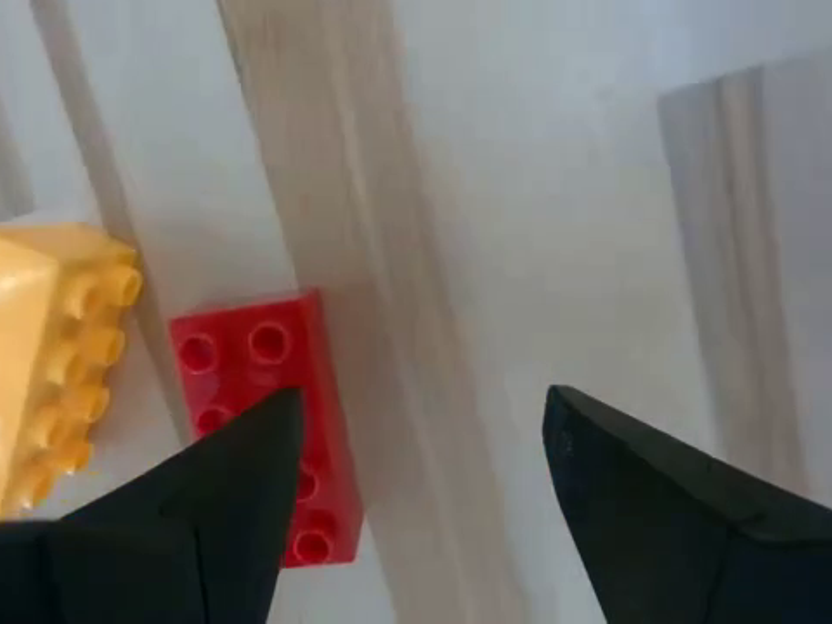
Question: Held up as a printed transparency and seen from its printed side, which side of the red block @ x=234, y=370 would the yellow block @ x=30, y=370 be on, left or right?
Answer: left

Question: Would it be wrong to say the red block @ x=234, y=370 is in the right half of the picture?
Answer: yes

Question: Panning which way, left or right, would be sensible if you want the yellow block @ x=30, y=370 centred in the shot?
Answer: left

